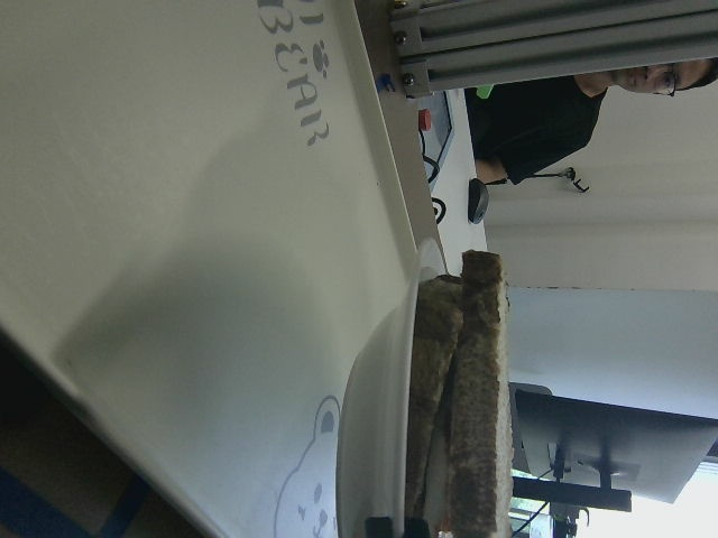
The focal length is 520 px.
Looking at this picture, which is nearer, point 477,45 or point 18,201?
point 18,201

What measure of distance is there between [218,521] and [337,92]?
0.241 metres

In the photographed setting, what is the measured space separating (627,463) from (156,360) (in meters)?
1.069

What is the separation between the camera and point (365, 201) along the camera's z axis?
36.1cm

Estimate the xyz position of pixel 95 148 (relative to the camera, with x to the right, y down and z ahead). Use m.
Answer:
(-0.080, -0.038, 0.159)

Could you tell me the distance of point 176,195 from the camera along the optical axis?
0.192m

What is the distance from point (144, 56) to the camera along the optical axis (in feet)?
0.581

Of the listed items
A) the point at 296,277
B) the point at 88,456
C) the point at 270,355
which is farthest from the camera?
the point at 296,277

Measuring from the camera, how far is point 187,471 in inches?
7.73

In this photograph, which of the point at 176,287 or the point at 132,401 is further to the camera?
the point at 176,287

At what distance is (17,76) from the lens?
0.136 m

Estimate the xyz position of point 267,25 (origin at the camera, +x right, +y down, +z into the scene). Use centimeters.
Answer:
(-4.4, -11.7, 24.8)

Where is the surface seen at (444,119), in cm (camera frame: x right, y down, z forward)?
(14.5, -26.0, 88.6)

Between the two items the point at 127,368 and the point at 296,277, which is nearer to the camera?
the point at 127,368

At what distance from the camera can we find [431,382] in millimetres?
171

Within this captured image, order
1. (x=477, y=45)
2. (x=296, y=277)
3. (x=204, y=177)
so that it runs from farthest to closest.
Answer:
1. (x=477, y=45)
2. (x=296, y=277)
3. (x=204, y=177)

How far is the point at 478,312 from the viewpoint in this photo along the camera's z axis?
0.605 ft

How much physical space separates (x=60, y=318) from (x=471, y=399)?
126 millimetres

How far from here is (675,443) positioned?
90.7 cm

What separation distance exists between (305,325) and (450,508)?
14.7 cm

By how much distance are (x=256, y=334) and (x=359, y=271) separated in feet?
0.409

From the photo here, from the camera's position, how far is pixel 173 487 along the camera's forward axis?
176mm
